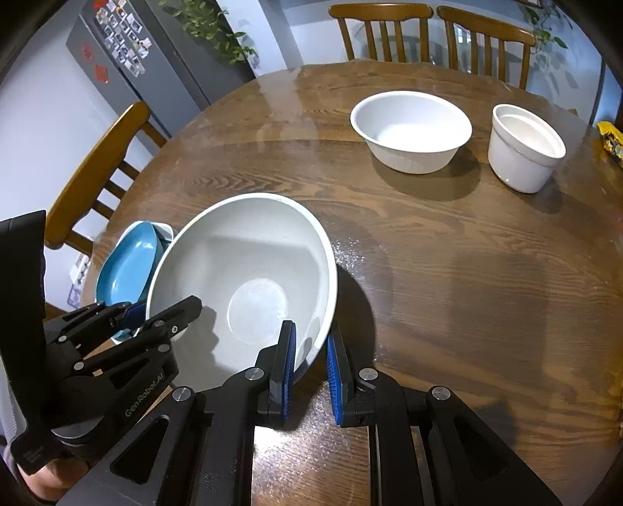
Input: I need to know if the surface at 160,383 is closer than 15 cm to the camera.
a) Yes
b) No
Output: a)
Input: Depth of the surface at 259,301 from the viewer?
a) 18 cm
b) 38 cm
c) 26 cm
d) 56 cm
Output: a)
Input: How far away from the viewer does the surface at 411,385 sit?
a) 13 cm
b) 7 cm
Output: a)
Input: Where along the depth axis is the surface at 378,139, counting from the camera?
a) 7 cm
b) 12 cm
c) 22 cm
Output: c)
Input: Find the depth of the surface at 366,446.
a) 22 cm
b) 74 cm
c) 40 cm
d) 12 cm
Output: d)
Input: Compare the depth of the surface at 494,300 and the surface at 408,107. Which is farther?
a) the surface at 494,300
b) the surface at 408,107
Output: b)
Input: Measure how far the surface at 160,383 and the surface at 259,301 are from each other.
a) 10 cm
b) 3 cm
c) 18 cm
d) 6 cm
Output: a)
